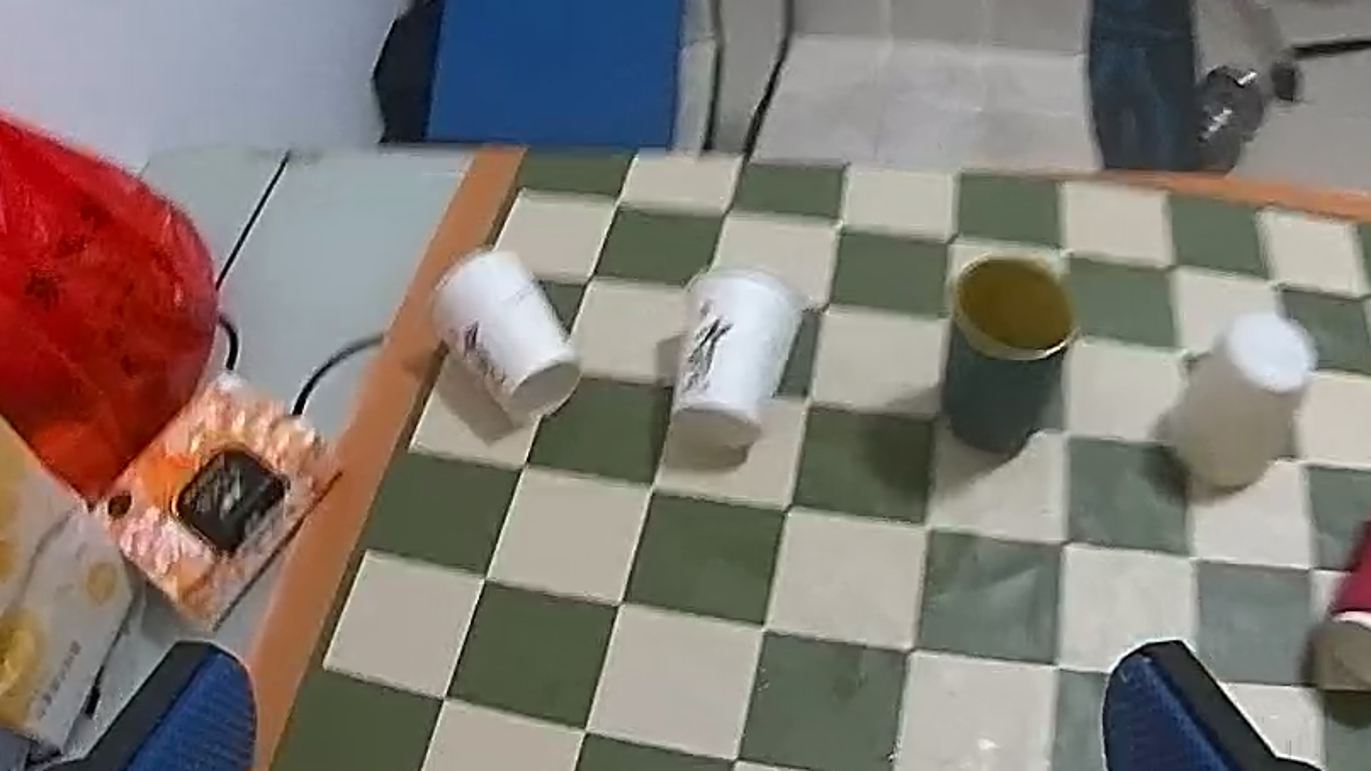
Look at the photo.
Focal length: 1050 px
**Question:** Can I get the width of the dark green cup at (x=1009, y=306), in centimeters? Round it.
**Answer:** 6

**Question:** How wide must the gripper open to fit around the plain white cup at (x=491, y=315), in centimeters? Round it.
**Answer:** 6

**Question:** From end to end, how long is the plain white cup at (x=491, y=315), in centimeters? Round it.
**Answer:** 10

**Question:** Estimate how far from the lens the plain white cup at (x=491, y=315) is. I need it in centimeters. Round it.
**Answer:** 62

